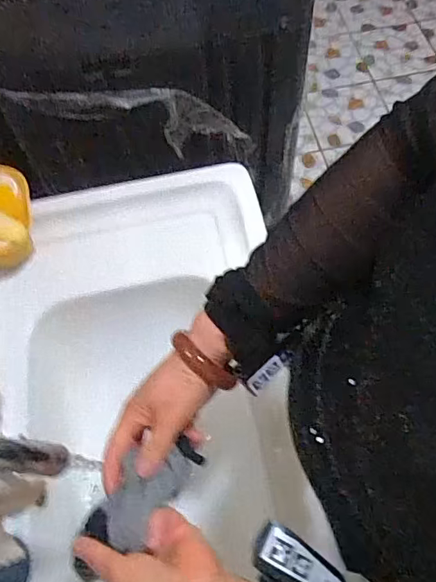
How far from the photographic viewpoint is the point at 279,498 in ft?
1.80

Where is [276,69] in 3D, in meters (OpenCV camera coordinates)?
(0.100, -0.376, 0.822)

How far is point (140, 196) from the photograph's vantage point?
0.70m

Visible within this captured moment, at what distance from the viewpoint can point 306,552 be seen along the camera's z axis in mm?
326

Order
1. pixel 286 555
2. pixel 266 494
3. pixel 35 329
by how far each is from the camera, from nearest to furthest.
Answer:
1. pixel 286 555
2. pixel 266 494
3. pixel 35 329

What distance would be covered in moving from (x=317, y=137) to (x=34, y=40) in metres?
1.22

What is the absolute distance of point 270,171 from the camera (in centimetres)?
98.7

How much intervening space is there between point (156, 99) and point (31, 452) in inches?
24.45

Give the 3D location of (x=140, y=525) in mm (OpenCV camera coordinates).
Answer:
(-61, 185, 370)

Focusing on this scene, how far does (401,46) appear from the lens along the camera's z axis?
2.02 metres

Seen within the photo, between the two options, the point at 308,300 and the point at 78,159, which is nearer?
the point at 308,300

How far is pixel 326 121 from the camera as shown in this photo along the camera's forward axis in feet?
5.75

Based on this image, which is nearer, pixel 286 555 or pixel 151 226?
pixel 286 555

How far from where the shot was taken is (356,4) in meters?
2.15

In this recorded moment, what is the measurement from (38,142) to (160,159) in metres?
0.21

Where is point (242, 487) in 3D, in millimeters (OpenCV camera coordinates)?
(29, 231, 552)

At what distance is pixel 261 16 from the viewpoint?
728 mm

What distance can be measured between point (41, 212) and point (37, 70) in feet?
0.78

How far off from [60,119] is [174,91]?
0.639 ft

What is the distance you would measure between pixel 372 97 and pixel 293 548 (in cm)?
192.0

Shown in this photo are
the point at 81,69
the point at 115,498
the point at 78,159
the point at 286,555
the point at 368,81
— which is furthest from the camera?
the point at 368,81

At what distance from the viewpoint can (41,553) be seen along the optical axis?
22.12 inches

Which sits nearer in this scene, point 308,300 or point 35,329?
point 308,300
